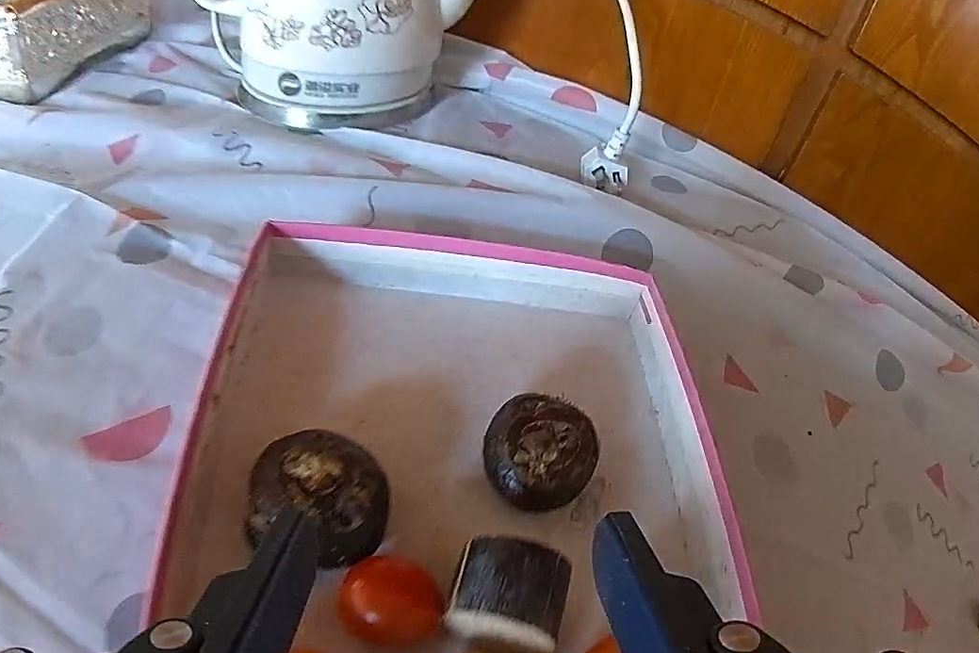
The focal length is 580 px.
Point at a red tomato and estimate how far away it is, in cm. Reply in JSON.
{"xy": [388, 600], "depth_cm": 15.8}
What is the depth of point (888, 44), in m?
0.30
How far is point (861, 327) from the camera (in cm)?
33.2
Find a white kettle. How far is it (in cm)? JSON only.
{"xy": [344, 15], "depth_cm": 31.1}
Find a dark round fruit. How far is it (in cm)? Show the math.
Location: (540, 452)
Opposite edges: (510, 504), (568, 401)
Size in pixels = √((568 − 510)² + (504 − 401)²) = 118 px
Real size ≈ 4.4 cm
Distance from the camera = focal length × real size ÷ size in pixels = 580 × 4.4 ÷ 118 = 21.6 cm
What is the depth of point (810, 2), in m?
0.32
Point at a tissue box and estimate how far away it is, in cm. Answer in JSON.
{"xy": [55, 23], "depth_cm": 33.5}
